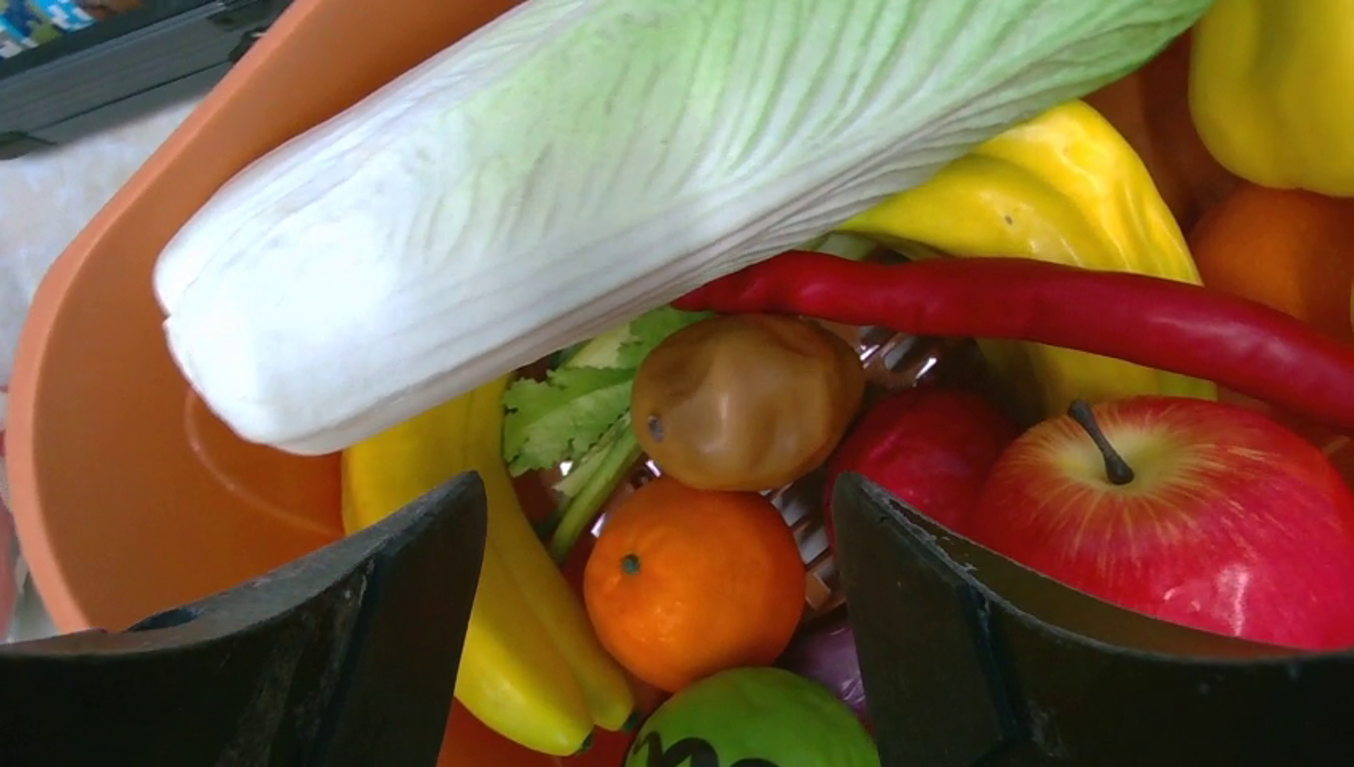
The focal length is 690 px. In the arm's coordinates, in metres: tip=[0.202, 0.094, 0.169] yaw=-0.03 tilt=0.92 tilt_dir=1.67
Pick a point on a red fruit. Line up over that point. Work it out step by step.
Red fruit: pixel (1211, 542)
Going straight down, the gripper lands at: (693, 466)
Gap right in the image ≈ 0.107 m
Gap up in the image ≈ -0.009 m
Image right, in the arm's axes = (cos(yaw), sin(yaw)) = (cos(-0.03), sin(-0.03)) = (1.000, -0.030)
Image up, in the arm's axes = (-sin(yaw), cos(yaw)) = (0.030, 1.000)
Move = gap right · image right + gap up · image up = 0.107 · (1.000, -0.030) + (-0.009) · (0.030, 1.000) = (0.107, -0.012) m
New position = tip + move = (0.202, 0.094) + (0.107, -0.012) = (0.309, 0.082) m
Length of the move = √(0.107² + (-0.012)²) = 0.108 m
Already lined up (within 0.02 m)? 0.108 ≥ 0.02, so no
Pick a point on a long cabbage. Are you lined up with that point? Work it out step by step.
Long cabbage: pixel (628, 143)
Going straight down, the gripper lands at: (693, 466)
Gap right in the image ≈ -0.004 m
Gap up in the image ≈ 0.070 m
Image right, in the arm's axes = (cos(yaw), sin(yaw)) = (cos(-0.03), sin(-0.03)) = (1.000, -0.030)
Image up, in the arm's axes = (-sin(yaw), cos(yaw)) = (0.030, 1.000)
Move = gap right · image right + gap up · image up = -0.004 · (1.000, -0.030) + 0.070 · (0.030, 1.000) = (-0.002, 0.070) m
New position = tip + move = (0.202, 0.094) + (-0.002, 0.070) = (0.200, 0.164) m
Length of the move = √((-0.002)² + 0.070²) = 0.070 m
Lined up (within 0.02 m)? 0.070 ≥ 0.02, so no
